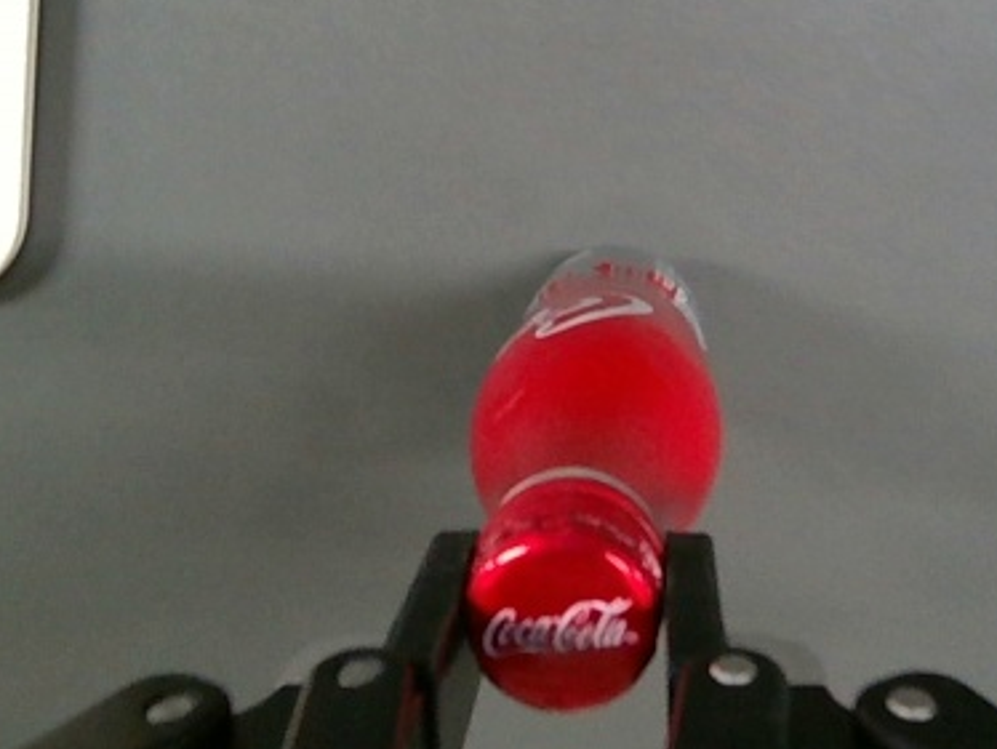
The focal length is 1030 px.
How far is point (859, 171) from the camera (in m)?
0.341
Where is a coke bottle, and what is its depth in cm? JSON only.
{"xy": [595, 438], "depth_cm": 17.5}
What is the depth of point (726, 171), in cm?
34.2
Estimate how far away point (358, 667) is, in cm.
11.0
